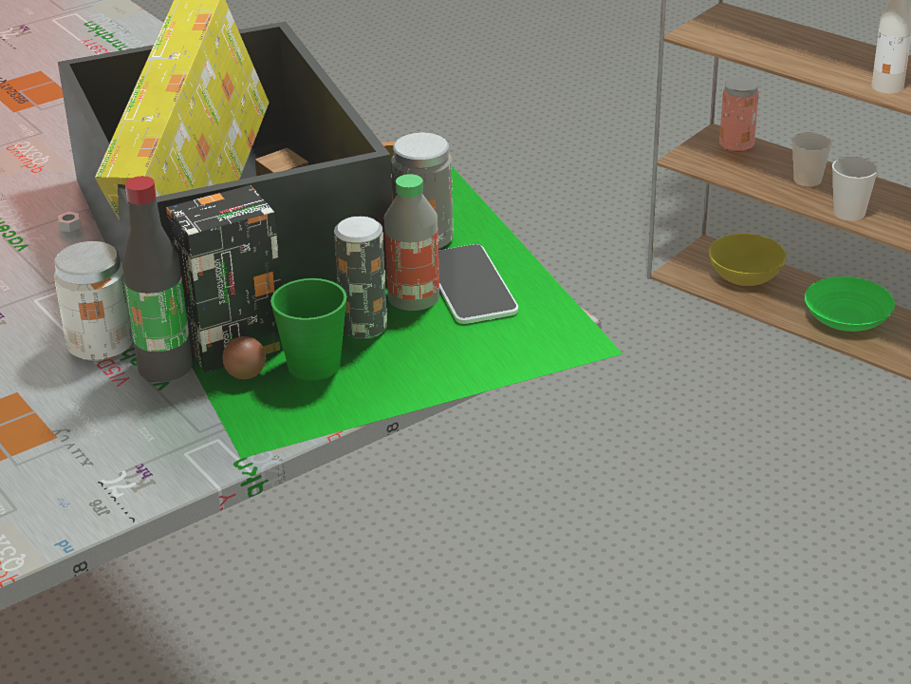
Estimate the camera's range to the nut at (69, 221). Report lengths in m. A rough figure will do. -> 2.1 m.
What's the range from the camera to pixel (253, 297) (m)? A rough figure will do. -> 1.9 m.
What's the z-distance of the box at (227, 271) from the camera (m)? A rough figure will do. -> 1.8 m.
Depth of pixel (110, 214) from the viewer (m)? A rough figure will do. -> 2.0 m.
Is pixel (610, 380) nearer to the camera than the cup at (310, 326), or the other way round? -> The cup at (310, 326).
please estimate depth for pixel (738, 118)
Report lengths in m. A rough figure will do. -> 3.6 m.
What is the distance between the camera and pixel (398, 233) (m)? A rough figure will do. -> 1.9 m.
Is the distance from the camera to pixel (817, 200) smaller than the distance from the camera to pixel (348, 305)? (Y/N) -> N.
